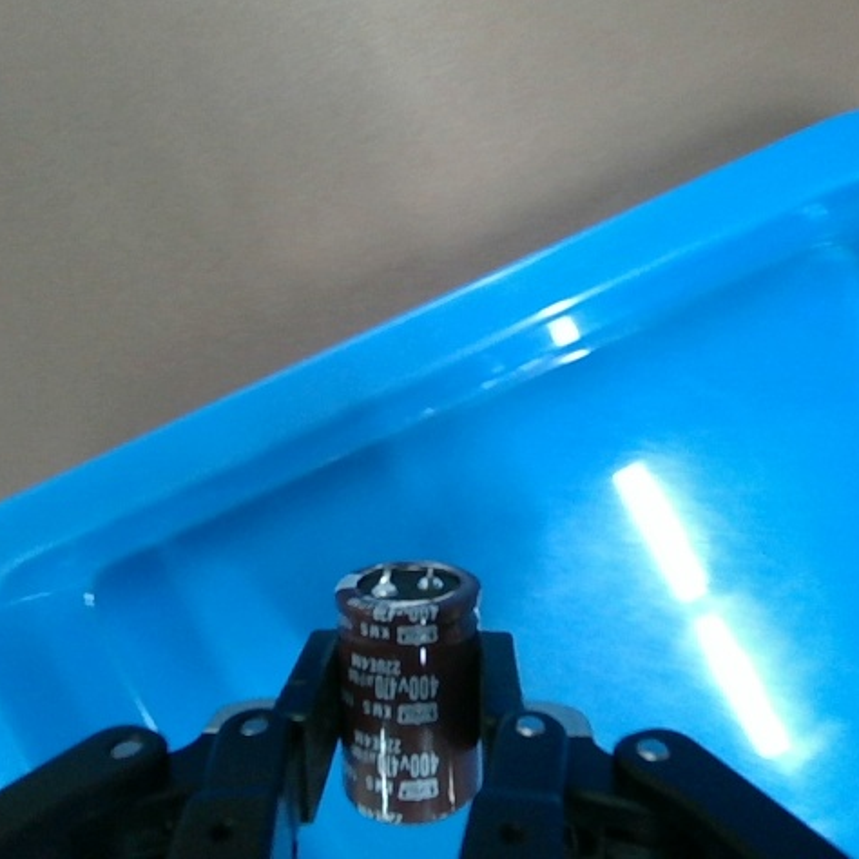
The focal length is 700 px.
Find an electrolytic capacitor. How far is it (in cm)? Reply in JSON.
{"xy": [406, 685], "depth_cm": 13.9}
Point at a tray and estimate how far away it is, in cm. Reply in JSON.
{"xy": [720, 406], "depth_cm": 17.2}
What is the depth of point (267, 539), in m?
0.176
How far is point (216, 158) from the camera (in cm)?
16.9
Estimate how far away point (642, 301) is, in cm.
16.4
